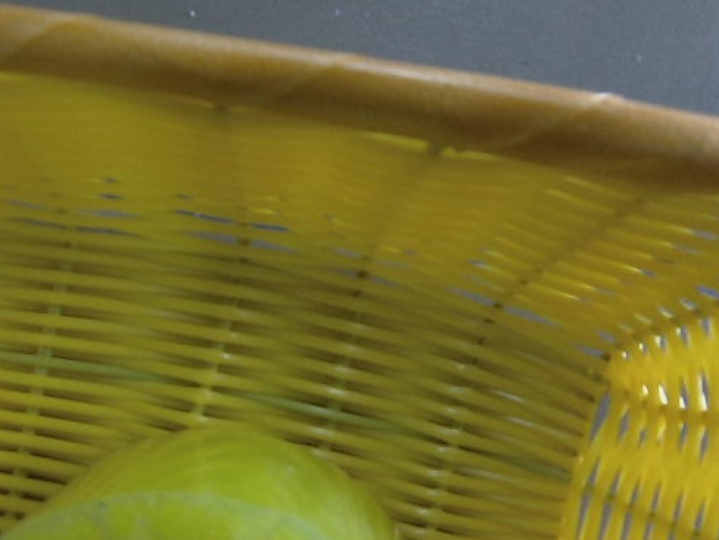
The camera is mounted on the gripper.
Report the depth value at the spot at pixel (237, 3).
18.2 cm
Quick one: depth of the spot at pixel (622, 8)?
18.5 cm
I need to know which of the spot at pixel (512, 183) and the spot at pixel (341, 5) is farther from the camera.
the spot at pixel (341, 5)
